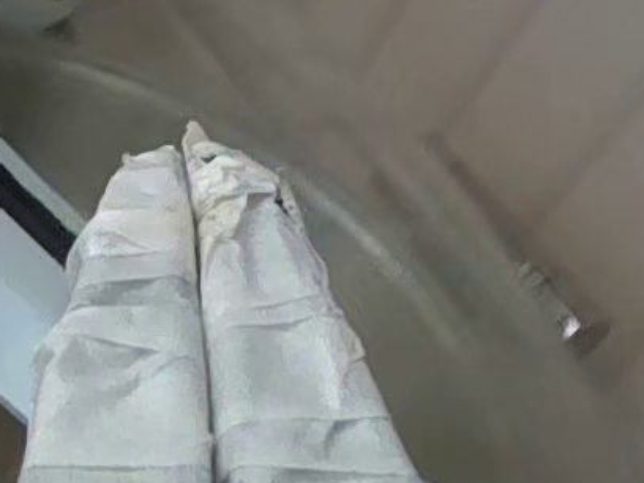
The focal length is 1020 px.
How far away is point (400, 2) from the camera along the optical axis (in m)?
0.502

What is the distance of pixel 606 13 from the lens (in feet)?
1.373

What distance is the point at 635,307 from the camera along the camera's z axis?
1.359 feet

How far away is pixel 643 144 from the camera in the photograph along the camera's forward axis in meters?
0.410

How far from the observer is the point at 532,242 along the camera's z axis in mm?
451

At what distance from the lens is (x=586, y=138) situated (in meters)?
0.429

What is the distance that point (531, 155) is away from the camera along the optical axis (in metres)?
0.450

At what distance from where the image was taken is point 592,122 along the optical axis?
42.6cm
